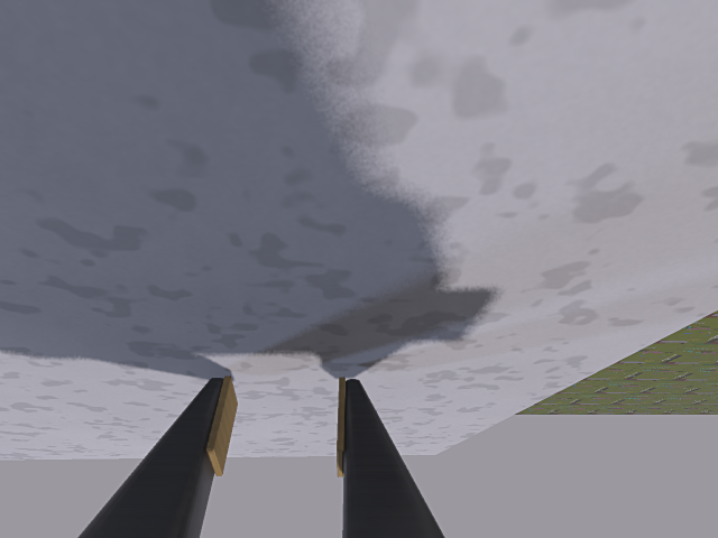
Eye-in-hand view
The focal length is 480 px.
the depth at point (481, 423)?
16.1 cm

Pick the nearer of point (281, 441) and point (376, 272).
point (376, 272)

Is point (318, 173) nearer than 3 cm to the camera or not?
no

